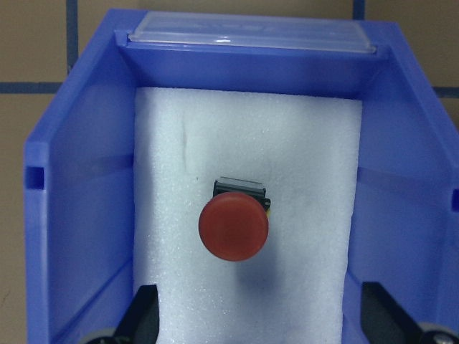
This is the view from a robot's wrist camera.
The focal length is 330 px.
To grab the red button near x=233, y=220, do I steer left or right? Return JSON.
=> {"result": "left"}
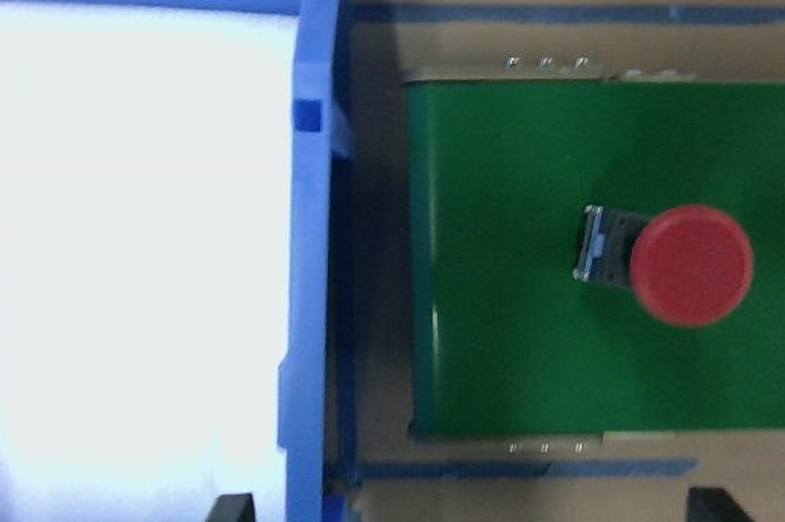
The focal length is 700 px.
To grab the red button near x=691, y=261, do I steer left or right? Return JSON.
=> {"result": "right"}
